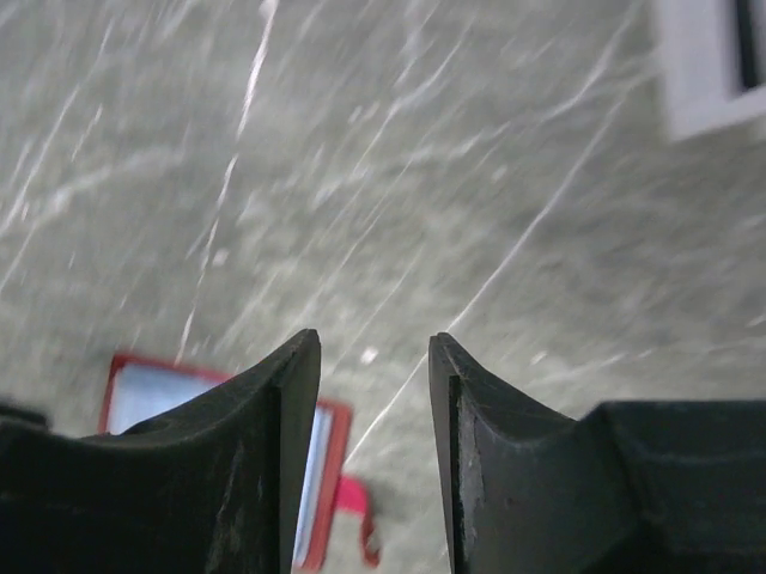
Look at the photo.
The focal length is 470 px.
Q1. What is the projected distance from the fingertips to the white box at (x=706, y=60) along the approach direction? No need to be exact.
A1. Approximately 6in.

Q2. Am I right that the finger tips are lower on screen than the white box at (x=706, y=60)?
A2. Yes.

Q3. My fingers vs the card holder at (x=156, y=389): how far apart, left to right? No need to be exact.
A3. My estimate is 6in left.

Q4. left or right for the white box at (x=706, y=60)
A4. Right!

